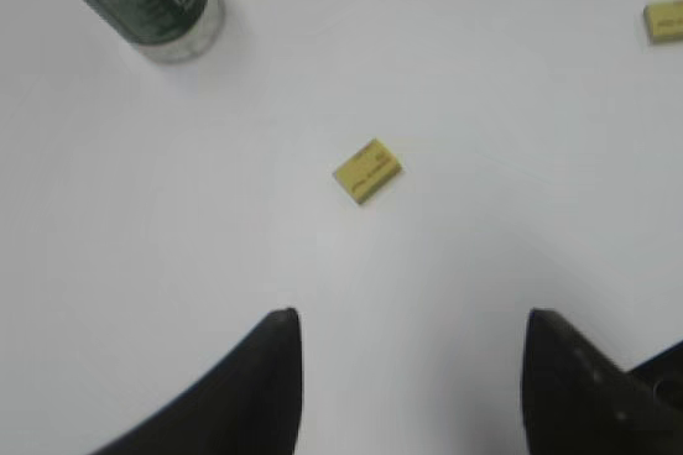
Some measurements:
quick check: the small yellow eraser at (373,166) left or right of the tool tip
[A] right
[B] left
[B]
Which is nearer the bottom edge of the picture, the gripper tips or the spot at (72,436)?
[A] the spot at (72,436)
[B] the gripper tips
[A]
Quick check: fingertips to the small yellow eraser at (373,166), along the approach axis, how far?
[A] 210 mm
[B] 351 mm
[A]
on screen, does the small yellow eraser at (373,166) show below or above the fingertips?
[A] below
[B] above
[B]
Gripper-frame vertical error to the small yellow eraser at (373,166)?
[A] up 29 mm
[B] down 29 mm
[B]
